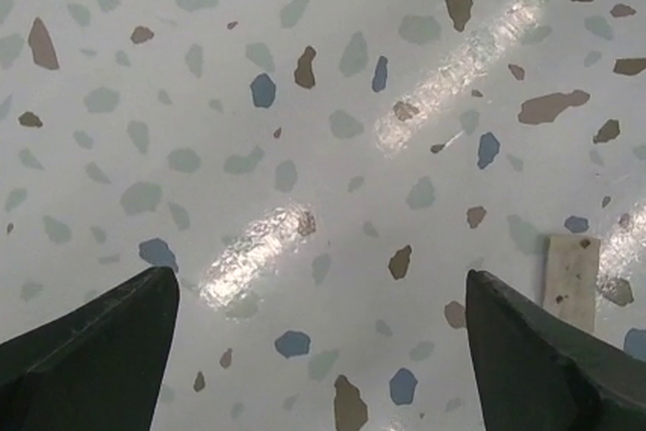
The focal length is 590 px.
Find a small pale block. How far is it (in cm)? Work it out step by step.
Pixel: (572, 253)
Opposite edges: (546, 281), (595, 285)
Size in pixels = √((595 − 546)² + (285 − 281)²) = 49 px
Real size ≈ 2.0 cm
Depth = focal length × real size / size in pixels = 590 × 2.0 / 49 = 24.1 cm
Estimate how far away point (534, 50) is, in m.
0.259
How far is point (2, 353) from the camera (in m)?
0.089
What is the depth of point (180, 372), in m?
0.266
